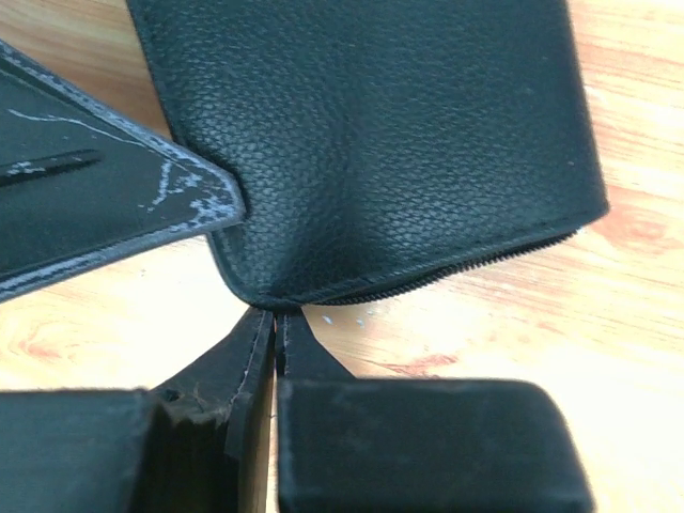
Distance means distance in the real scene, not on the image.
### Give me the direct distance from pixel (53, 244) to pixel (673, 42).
0.170 metres

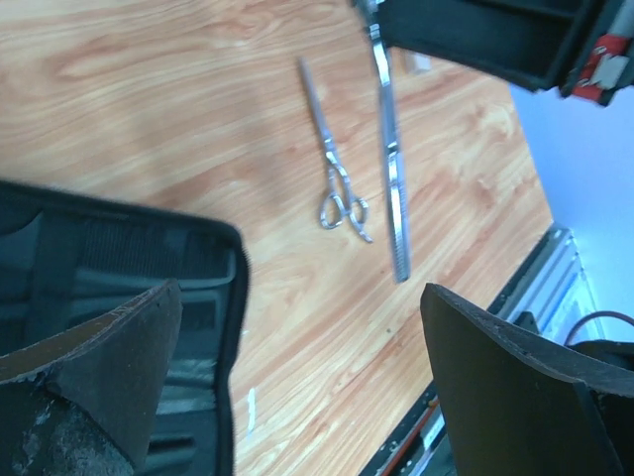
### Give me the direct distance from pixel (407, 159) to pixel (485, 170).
0.154 metres

